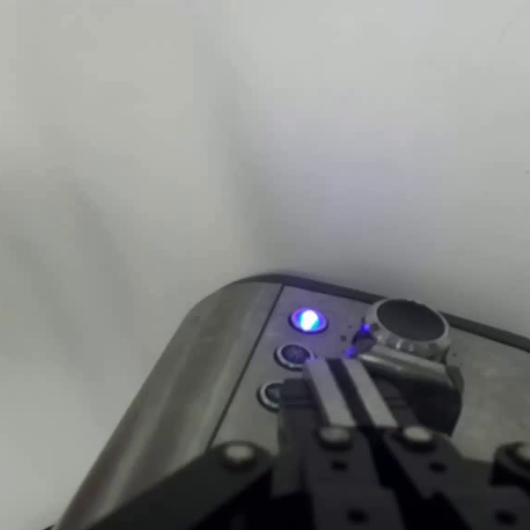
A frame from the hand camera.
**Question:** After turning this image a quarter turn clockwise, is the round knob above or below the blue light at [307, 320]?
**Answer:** below

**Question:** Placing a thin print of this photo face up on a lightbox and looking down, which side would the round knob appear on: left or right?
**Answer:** right

